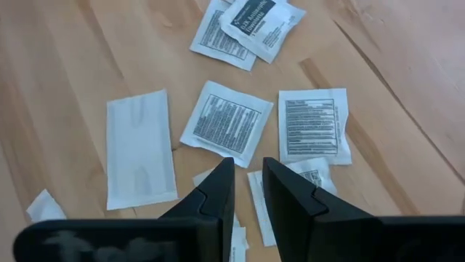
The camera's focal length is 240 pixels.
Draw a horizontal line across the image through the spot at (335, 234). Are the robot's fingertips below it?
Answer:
no
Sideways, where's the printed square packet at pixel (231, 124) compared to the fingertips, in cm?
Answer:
left: 1.1 centimeters
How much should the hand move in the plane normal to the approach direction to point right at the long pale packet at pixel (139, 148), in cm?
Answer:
left: 8.3 centimeters; down: 2.3 centimeters
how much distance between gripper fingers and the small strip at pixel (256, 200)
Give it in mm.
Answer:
65 millimeters
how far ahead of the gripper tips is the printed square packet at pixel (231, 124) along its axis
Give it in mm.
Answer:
75 millimeters
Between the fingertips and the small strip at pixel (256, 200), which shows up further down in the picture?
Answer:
the small strip at pixel (256, 200)
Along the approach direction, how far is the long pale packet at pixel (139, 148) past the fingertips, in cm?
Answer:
7.5 centimeters
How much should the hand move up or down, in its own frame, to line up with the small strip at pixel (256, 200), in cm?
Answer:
down: 4.8 centimeters
